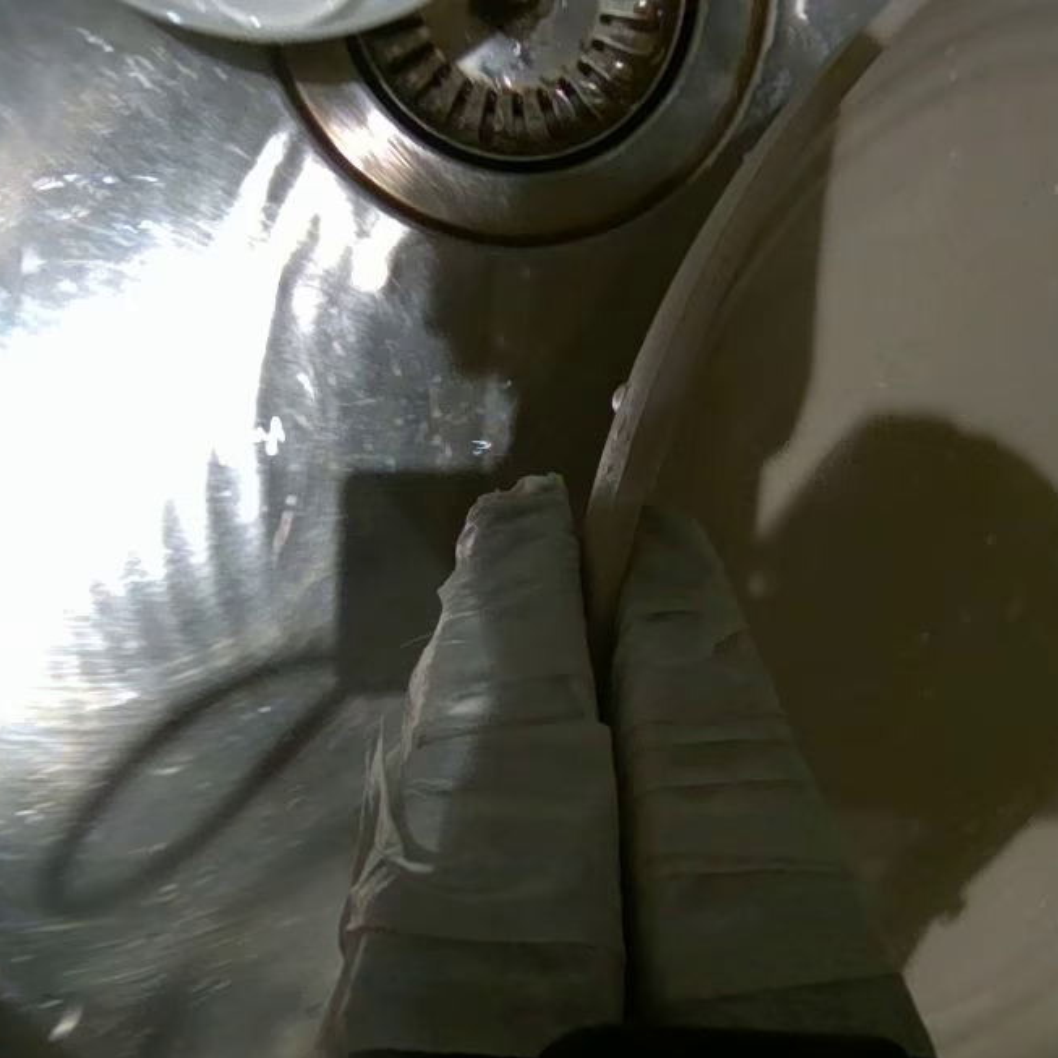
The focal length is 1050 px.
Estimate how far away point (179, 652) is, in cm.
25.2
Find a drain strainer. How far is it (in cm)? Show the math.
Position in the image: (517, 78)
Opposite edges: (373, 82), (663, 82)
Apparent size = 663 − 373 = 290 px
Real size ≈ 6.3 cm
Depth = focal length × real size ÷ apparent size = 1050 × 6.3 ÷ 290 = 22.8 cm
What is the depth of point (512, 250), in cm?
23.9
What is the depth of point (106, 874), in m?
0.261
